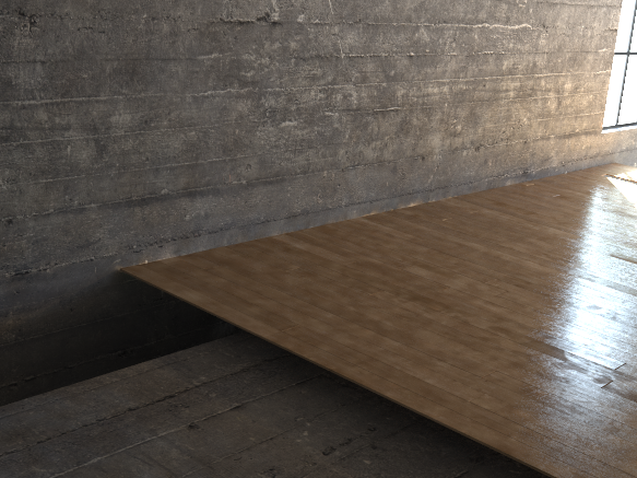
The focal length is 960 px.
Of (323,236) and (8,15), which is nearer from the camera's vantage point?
(8,15)

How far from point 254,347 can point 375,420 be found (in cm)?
56

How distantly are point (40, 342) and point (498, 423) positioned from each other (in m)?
1.57

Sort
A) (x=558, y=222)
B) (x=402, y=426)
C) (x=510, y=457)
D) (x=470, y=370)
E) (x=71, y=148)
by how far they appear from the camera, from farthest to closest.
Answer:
(x=558, y=222)
(x=71, y=148)
(x=470, y=370)
(x=402, y=426)
(x=510, y=457)

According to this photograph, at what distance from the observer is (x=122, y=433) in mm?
2522

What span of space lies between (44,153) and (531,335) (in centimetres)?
166

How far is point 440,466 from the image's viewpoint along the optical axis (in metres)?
2.47

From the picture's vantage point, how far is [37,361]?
10.8ft

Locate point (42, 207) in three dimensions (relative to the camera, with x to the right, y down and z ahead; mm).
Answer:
(-866, -104, 3137)

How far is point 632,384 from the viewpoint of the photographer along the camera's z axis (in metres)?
2.84

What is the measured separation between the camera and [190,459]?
2.42 m

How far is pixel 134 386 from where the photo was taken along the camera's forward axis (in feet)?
9.09

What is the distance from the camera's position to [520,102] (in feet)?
16.5

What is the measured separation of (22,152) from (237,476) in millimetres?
1277

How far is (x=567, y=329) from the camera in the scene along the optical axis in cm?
322

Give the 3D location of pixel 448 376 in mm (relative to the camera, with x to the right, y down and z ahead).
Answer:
(376, 396, 2793)

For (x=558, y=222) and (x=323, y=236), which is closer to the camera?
(x=323, y=236)

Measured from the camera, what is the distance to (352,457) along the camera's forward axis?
2.49 metres

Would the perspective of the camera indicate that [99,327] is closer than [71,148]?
No

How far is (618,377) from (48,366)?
1.85 metres

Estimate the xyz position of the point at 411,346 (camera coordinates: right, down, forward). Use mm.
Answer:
(287, 328, 2982)

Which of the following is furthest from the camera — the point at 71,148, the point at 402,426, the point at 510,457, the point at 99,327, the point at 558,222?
the point at 558,222

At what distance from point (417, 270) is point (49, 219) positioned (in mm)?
1340
